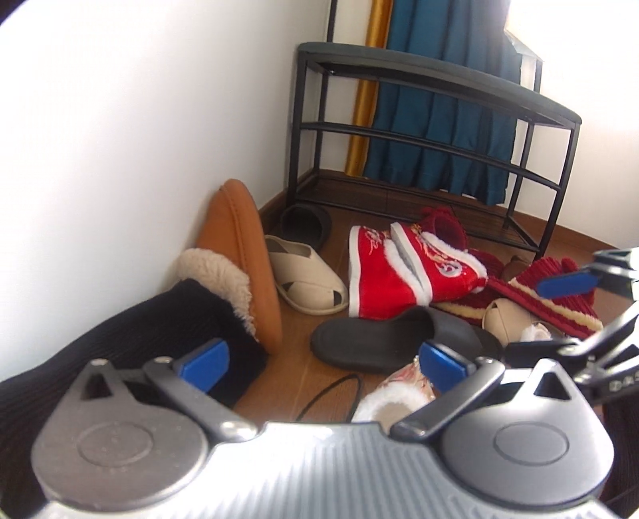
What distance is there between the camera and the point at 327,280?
18.98 inches

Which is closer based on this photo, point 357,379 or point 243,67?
point 357,379

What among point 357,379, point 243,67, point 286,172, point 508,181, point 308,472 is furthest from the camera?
point 508,181

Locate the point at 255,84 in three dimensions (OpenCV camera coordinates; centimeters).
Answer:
(-12.9, -35.5, 47.4)

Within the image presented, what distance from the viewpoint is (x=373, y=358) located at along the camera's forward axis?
0.38m

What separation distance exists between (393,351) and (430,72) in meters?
0.63

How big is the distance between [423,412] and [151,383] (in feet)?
0.26

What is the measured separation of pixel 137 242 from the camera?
29.2 centimetres

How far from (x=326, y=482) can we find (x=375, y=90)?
1.10m

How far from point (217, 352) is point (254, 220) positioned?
0.29 m

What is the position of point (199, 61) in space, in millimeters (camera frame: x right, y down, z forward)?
(-166, -282, 300)

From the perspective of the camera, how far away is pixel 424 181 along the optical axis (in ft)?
3.21

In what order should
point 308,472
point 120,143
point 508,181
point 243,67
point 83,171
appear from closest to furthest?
point 308,472 < point 83,171 < point 120,143 < point 243,67 < point 508,181

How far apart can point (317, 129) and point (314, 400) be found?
65.3 cm

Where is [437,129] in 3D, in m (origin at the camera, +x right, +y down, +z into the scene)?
(0.403, -0.497, 0.900)

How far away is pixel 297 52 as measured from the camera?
62.0 cm

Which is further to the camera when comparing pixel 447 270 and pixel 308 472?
pixel 447 270

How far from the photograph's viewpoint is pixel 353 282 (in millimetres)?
477

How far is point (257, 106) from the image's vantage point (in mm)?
510

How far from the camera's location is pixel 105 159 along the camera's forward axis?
0.21 meters

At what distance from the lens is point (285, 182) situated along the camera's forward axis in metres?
0.80

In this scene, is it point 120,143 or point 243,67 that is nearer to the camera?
point 120,143

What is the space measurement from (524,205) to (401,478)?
4.302 feet
